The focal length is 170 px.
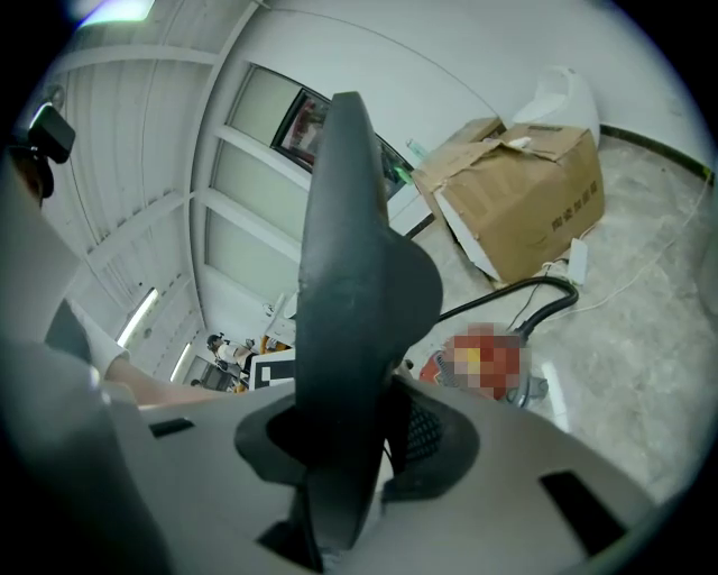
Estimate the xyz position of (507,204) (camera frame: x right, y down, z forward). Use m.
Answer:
(0.528, -0.304, 0.458)

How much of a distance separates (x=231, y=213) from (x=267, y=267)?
1.002 metres

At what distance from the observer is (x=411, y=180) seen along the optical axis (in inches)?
57.94

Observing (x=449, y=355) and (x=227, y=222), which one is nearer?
(x=449, y=355)

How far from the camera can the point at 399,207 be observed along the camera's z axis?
161.7cm

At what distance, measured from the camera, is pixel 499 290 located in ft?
2.449

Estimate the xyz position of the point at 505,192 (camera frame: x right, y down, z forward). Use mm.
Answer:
(510, -342, 440)

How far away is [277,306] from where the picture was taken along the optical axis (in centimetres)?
271.8

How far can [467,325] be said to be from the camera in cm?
83.8

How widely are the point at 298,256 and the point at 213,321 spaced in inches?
145.94

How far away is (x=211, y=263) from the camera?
103.84 inches

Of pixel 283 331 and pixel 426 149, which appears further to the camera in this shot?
pixel 283 331

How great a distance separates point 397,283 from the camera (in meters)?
0.065

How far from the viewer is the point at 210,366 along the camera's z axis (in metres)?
3.401

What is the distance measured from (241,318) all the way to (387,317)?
4.384 meters

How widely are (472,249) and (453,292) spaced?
46.7 cm

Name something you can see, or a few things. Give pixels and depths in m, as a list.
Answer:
- nozzle (352, 281): 0.061 m

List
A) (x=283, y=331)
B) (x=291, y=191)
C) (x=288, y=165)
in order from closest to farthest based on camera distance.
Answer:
(x=288, y=165) < (x=291, y=191) < (x=283, y=331)
